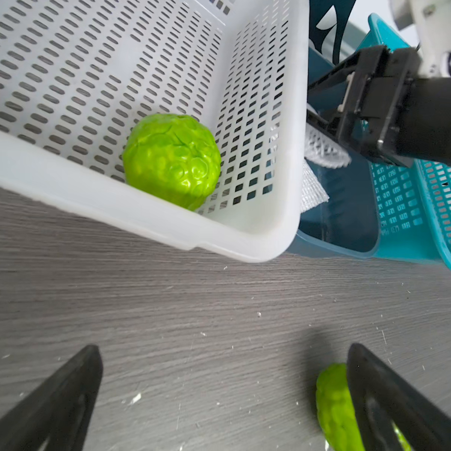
Left or right: where is the bare apple relative to the jaws?
(A) right (B) left
(B) left

how far till the fingertips are even with the bare apple
(A) 59 mm (B) 93 mm
(B) 93 mm

